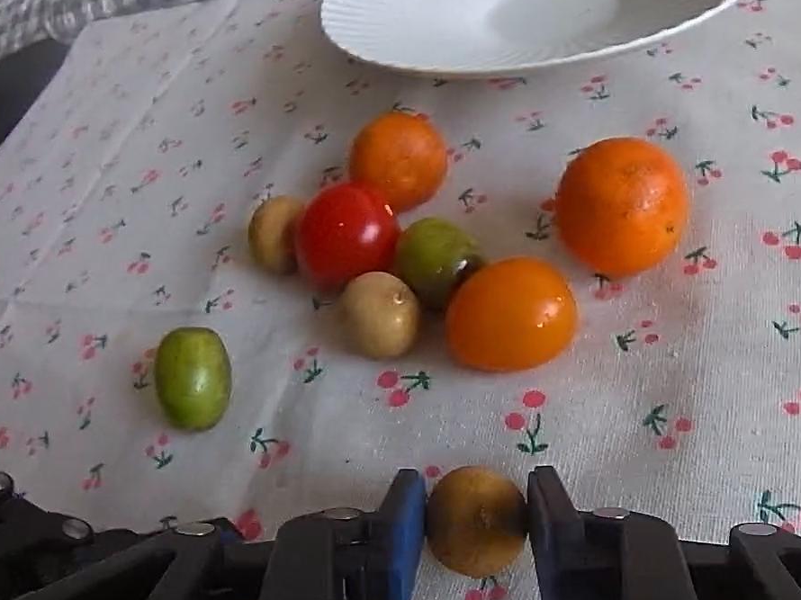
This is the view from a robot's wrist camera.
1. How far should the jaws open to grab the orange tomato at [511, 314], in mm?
About 39 mm across.
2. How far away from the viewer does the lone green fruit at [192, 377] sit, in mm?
Approximately 204 mm.
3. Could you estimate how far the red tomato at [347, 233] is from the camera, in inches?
It's about 8.6 in away.
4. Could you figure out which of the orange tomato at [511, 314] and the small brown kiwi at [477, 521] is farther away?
Farther: the orange tomato
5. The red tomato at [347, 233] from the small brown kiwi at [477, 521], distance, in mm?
Somewhere around 117 mm.
